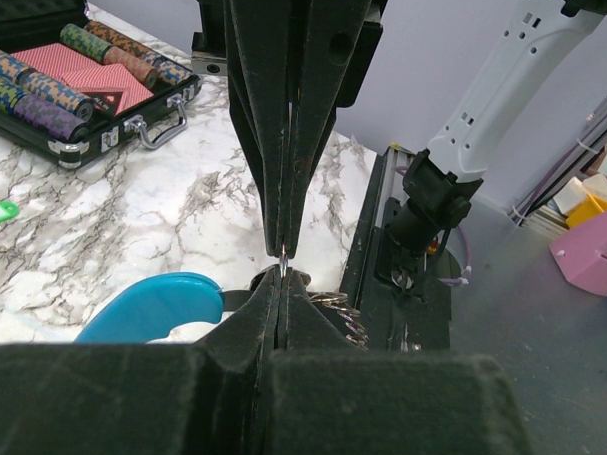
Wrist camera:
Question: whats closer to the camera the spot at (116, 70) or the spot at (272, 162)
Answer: The spot at (272, 162).

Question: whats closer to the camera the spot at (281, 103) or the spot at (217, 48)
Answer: The spot at (281, 103).

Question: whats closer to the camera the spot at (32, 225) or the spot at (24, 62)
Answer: The spot at (32, 225).

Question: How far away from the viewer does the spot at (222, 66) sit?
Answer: 0.177 meters.

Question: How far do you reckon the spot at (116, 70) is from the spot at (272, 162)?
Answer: 0.521 meters.

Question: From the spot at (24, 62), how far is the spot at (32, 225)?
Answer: 0.267 meters.

